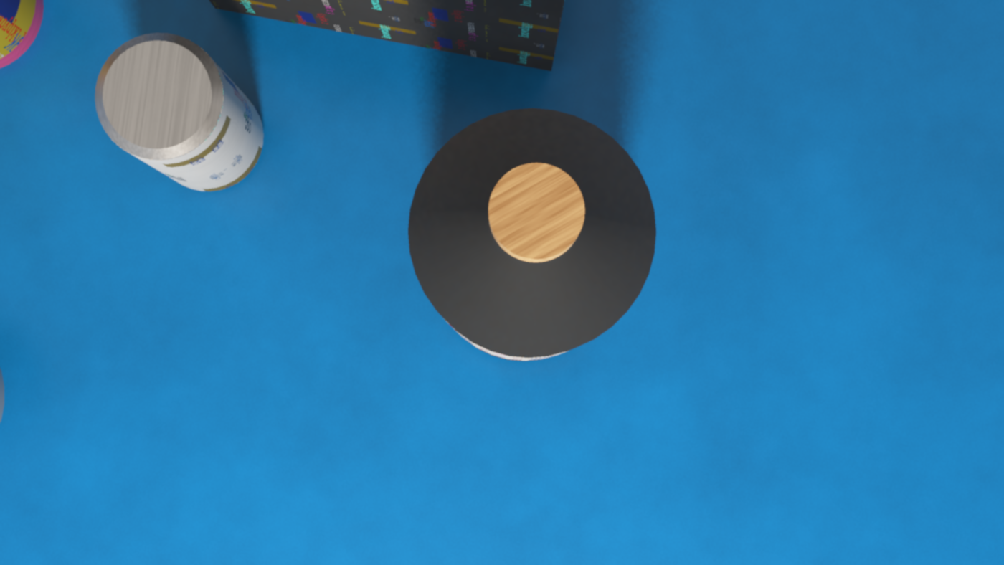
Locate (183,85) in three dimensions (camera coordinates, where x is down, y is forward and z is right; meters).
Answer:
(-0.081, 0.732, -0.131)

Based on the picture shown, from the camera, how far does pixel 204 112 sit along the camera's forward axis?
2.399ft

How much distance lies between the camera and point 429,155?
2.838 ft

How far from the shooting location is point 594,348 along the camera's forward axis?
0.86m

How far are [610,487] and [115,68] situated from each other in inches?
12.14

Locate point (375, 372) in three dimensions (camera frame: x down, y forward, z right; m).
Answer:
(0.043, 0.860, -0.061)

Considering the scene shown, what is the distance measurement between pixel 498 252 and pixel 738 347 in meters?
0.31

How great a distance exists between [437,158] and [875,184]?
1.025 ft

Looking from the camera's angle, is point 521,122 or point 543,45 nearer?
point 521,122

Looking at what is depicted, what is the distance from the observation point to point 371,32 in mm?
854

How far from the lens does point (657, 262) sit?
0.86 metres

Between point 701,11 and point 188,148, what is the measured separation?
27.5cm

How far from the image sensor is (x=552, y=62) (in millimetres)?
843

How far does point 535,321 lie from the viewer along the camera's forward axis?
60.7 cm

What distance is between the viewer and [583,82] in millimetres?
867

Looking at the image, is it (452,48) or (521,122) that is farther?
(452,48)

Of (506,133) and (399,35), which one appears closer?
(506,133)
